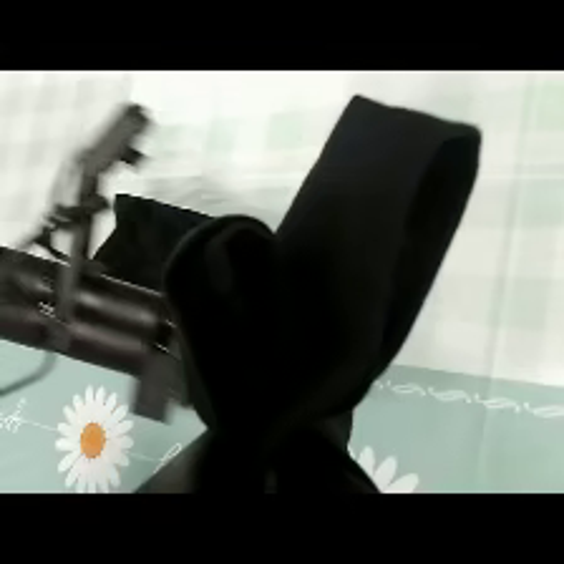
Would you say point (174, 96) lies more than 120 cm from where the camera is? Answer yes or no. no
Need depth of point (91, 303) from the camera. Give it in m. 0.378 m
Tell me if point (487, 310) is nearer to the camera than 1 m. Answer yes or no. yes
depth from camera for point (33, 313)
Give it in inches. 15.0 in
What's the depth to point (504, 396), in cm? 42.0 cm
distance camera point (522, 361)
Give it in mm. 419 mm
